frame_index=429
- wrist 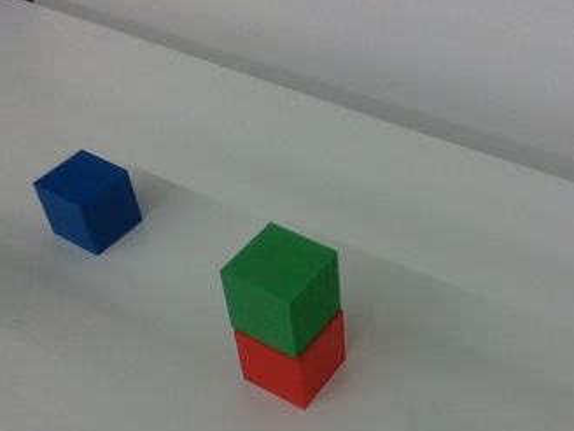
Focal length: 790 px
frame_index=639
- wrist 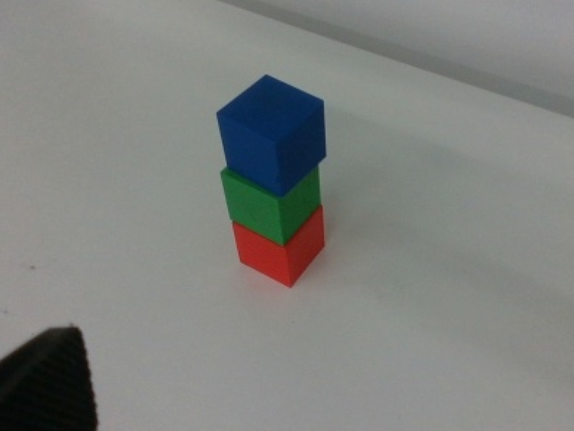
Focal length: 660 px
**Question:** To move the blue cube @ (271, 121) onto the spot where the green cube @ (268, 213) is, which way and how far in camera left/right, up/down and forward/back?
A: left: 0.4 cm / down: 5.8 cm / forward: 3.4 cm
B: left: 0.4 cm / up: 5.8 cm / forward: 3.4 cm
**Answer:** A

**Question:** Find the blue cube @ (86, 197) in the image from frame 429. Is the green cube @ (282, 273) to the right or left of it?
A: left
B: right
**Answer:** B

